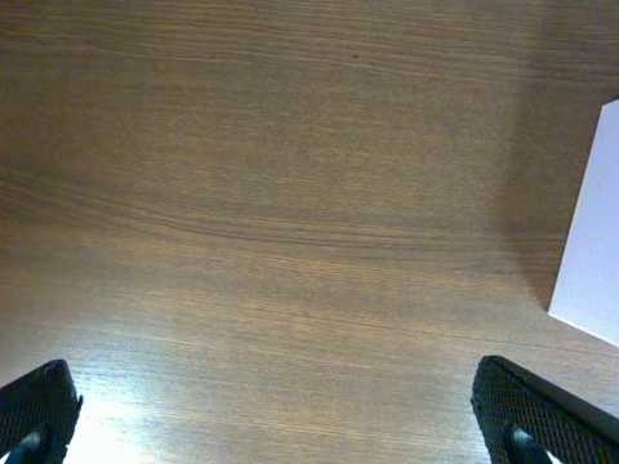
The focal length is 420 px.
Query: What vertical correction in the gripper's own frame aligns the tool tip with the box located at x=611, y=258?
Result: 3.2 inches down
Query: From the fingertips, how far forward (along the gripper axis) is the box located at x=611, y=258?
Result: 7.8 inches
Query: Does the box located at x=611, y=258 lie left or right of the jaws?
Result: Right
